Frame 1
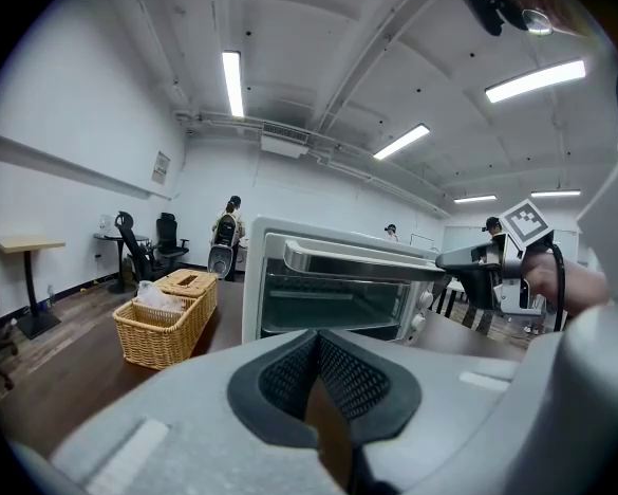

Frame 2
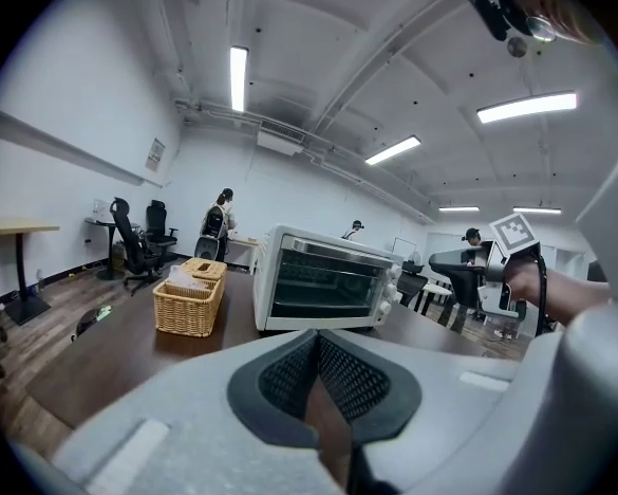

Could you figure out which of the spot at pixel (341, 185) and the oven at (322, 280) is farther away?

The spot at pixel (341, 185).

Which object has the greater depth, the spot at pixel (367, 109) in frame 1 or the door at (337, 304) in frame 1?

The spot at pixel (367, 109) in frame 1.

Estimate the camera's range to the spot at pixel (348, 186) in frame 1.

388 cm.

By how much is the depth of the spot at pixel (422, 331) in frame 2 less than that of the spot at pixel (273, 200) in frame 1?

296 cm.

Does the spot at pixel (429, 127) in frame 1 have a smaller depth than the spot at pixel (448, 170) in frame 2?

Yes.

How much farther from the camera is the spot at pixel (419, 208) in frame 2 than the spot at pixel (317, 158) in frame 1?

108 cm.

